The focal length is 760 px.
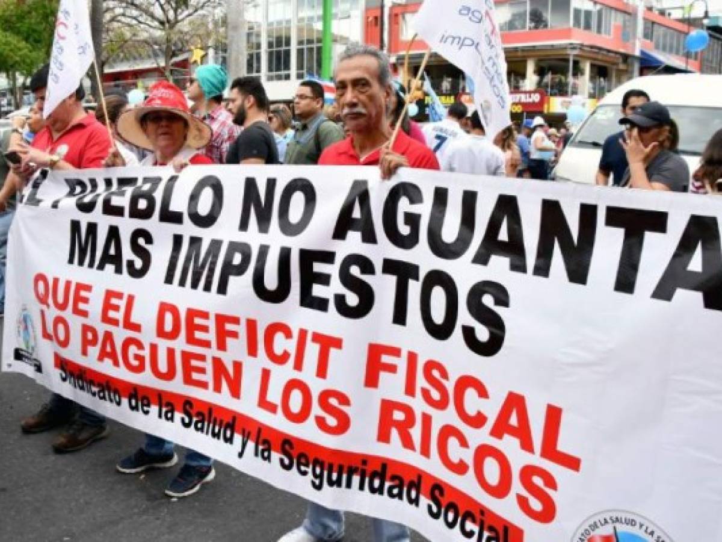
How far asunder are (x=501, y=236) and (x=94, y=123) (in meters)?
2.59

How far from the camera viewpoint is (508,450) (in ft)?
7.07

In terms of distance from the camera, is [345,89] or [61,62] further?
[61,62]

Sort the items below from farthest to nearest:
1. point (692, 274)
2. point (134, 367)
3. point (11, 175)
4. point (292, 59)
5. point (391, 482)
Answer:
point (292, 59) → point (11, 175) → point (134, 367) → point (391, 482) → point (692, 274)

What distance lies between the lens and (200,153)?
351cm

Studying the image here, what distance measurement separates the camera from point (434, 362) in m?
2.32

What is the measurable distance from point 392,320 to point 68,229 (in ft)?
6.07

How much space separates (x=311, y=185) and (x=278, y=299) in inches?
16.6

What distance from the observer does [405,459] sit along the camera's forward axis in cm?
240

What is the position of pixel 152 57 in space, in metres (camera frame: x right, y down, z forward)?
(-13.50, -13.81, 49.22)

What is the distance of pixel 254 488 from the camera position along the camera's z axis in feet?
11.5

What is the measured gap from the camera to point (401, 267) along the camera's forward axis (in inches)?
95.3

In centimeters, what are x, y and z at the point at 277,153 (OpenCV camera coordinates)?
(-55, -77, 499)

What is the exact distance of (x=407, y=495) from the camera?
2402 mm

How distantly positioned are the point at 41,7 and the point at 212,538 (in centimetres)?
2998

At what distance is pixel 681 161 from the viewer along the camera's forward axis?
4211 millimetres

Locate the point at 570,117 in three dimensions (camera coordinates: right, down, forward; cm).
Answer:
(481, -353, 1745)

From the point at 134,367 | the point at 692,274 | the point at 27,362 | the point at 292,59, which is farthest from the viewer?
the point at 292,59

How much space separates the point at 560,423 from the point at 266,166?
1431 millimetres

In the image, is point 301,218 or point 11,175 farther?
point 11,175

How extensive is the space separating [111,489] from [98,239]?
3.74 feet

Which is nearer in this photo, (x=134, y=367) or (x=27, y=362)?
(x=134, y=367)

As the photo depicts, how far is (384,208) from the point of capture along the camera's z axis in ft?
8.14
